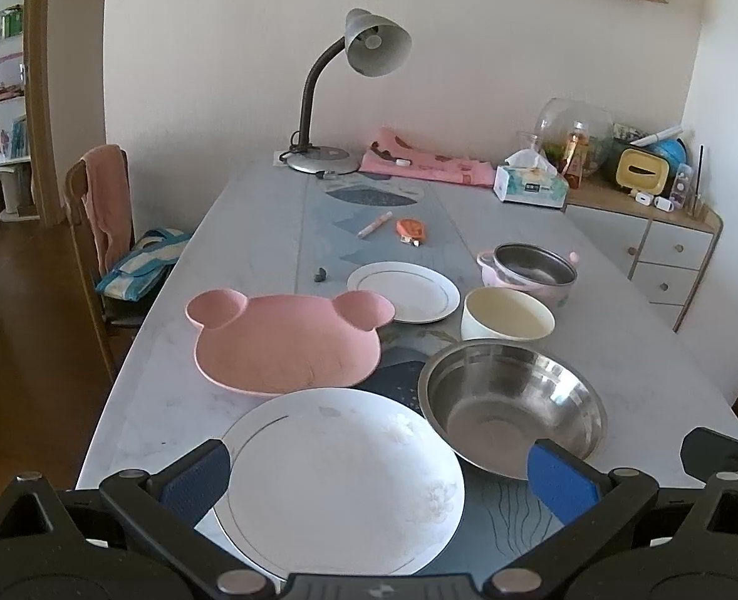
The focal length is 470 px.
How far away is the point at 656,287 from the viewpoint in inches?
48.98

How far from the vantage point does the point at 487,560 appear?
0.326 m

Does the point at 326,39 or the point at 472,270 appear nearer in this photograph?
the point at 472,270

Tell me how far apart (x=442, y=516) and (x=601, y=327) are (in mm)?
440

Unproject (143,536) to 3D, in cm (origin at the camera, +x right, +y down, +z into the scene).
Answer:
(-3.9, 4.0, 6.6)

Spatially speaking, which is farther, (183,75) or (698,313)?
(698,313)

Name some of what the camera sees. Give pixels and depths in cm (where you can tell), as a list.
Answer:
- pink bear-shaped plate [285,343]: 52.4 cm
- small white plate [404,291]: 65.7 cm
- pink pot [529,273]
- steel bowl [510,415]: 47.0 cm
- cream bowl [507,318]: 57.4 cm
- large white plate [344,478]: 37.6 cm

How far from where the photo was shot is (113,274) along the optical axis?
1.063 m

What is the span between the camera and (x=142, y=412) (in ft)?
1.380

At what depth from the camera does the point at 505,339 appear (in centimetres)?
49.2

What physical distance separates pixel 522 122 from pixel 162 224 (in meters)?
1.159

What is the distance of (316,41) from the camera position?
1143mm

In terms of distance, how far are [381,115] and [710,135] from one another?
3.532 ft

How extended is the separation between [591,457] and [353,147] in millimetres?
1148

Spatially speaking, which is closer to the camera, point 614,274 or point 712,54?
point 614,274

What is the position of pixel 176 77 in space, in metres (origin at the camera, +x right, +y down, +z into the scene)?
(-0.548, -0.642, 1.152)

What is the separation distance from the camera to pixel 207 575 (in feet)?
0.189

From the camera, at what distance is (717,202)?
1162mm
